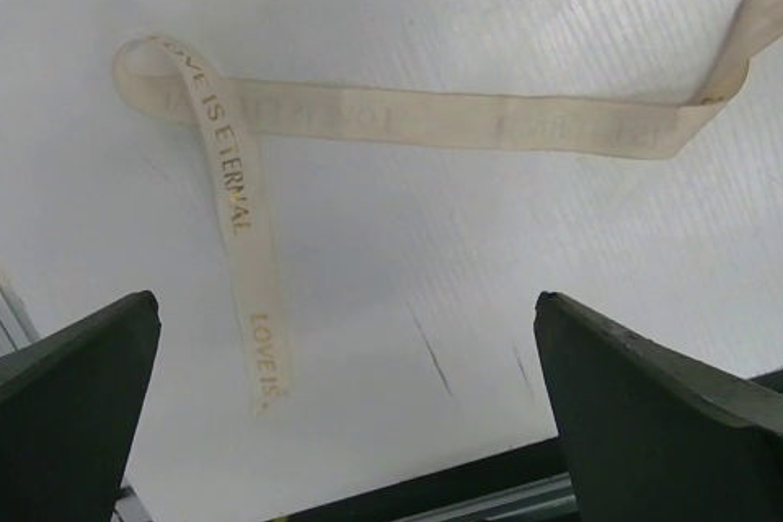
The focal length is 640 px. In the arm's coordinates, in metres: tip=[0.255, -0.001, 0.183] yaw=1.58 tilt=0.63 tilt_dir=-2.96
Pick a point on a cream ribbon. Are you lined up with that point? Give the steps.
Cream ribbon: pixel (625, 129)
Spot straight below the gripper: (393, 177)
Offset right in the image: about 0.107 m
Offset up in the image: about 0.025 m
Image right, in the arm's axes = (cos(yaw), sin(yaw)) = (cos(1.58), sin(1.58)) = (-0.009, 1.000)
Image up, in the arm's axes = (-sin(yaw), cos(yaw)) = (-1.000, -0.009)
Move = offset right * image right + offset up * image up = 0.107 * (-0.009, 1.000) + 0.025 * (-1.000, -0.009) = (-0.026, 0.107) m
Goal = tip + move = (0.255, -0.001) + (-0.026, 0.107) = (0.229, 0.106) m
Distance to move = sqrt((-0.026)^2 + 0.107^2) = 0.110 m
Lined up (within 0.02 m)? 0.110 >= 0.02, so no
